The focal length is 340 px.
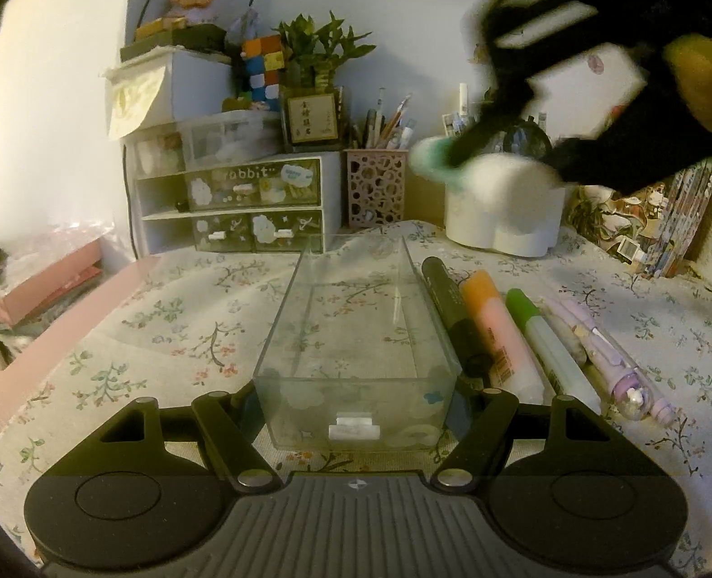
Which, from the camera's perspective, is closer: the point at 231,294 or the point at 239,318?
the point at 239,318

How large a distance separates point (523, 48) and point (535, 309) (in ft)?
0.506

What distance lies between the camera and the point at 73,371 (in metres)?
0.164

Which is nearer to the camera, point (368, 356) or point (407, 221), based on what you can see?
point (368, 356)

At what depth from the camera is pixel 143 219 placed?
32.9 cm

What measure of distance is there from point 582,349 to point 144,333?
292 millimetres

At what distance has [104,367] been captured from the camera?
17.1 centimetres

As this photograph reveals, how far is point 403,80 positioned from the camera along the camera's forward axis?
0.376m

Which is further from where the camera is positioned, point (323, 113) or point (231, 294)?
point (323, 113)

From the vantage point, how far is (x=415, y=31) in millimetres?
343

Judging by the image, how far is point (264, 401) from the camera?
0.111 metres

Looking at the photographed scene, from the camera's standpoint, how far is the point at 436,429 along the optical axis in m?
0.119

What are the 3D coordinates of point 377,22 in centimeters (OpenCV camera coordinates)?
(2.7, -35.1, 34.1)

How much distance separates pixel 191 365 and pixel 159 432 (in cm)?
12.0

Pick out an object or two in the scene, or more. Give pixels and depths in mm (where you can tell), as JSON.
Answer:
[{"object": "black marker", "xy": [453, 312], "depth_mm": 190}, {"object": "white holder", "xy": [507, 221]}, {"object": "pink perforated pen cup", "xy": [376, 187], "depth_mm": 386}, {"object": "clear plastic drawer tray", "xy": [358, 330]}, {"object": "orange-pink highlighter", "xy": [498, 334], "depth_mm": 169}, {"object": "green-capped marker", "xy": [548, 343], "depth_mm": 160}]

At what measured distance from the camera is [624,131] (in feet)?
0.335

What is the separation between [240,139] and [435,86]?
0.262m

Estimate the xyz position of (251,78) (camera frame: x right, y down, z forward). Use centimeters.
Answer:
(-12.4, -25.2, 33.2)
